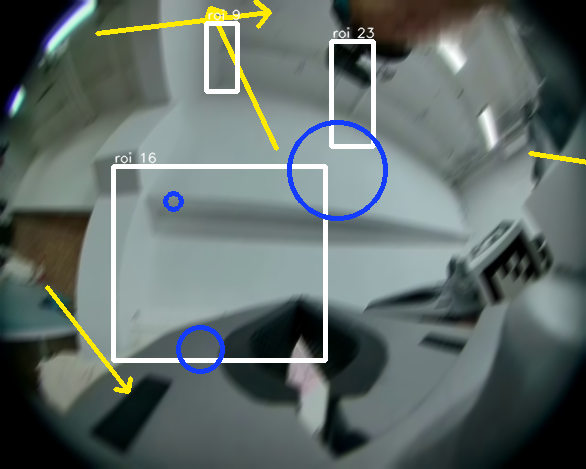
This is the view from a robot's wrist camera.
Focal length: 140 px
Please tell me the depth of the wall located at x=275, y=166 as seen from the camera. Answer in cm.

73.9

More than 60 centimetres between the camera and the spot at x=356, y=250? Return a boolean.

true

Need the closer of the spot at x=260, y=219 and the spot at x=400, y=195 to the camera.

spot at x=260, y=219

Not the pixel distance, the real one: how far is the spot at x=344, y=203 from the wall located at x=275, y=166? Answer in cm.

46.2

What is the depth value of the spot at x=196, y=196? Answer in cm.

55.5

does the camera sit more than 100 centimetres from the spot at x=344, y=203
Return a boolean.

false

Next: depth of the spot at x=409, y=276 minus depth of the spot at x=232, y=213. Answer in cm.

24.1

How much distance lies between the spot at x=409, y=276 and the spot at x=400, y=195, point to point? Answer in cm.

72.0

